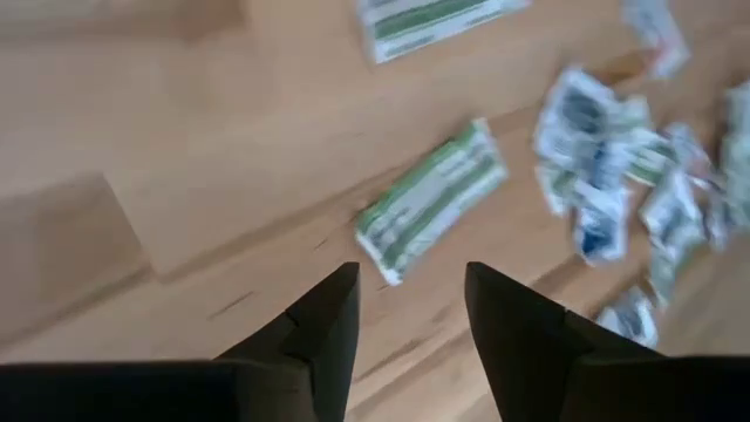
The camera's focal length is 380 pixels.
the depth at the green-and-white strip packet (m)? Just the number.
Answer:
0.185
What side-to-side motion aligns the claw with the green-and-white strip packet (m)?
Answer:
0.014 right
